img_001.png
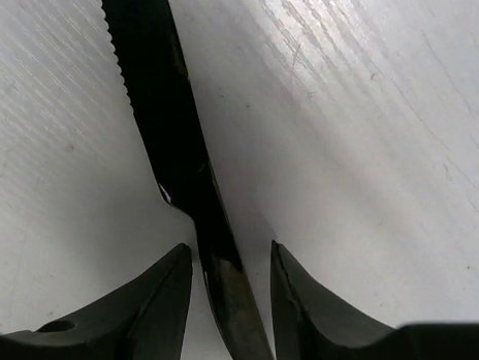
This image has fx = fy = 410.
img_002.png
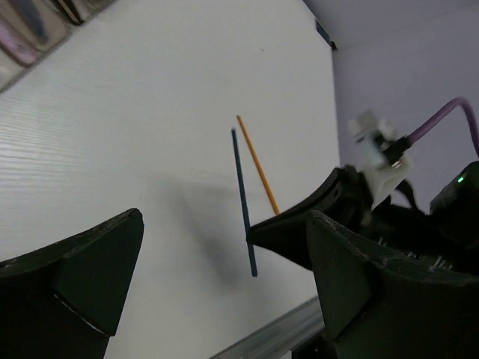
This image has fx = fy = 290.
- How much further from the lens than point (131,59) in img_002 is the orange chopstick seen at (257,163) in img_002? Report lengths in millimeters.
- 175 mm
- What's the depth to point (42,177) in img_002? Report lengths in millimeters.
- 239 mm
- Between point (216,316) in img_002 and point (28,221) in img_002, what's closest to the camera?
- point (28,221) in img_002
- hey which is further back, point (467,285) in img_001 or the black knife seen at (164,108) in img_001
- point (467,285) in img_001
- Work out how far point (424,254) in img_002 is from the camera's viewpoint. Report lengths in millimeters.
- 262 mm
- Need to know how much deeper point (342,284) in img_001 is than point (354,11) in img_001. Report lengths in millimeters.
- 36 mm
